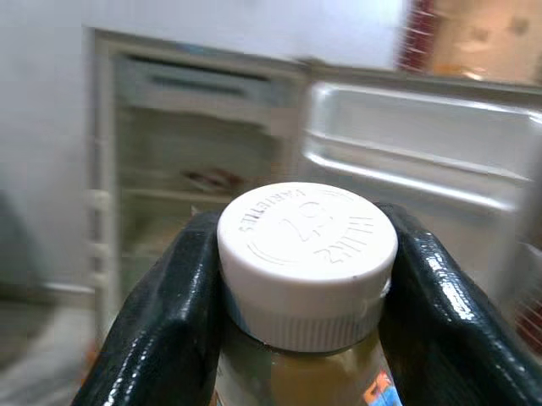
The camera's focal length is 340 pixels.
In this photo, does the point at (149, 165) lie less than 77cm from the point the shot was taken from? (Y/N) N
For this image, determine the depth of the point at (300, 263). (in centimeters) 6.2
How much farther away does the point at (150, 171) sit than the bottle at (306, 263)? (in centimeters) 78.1
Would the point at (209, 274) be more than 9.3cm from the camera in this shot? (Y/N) N
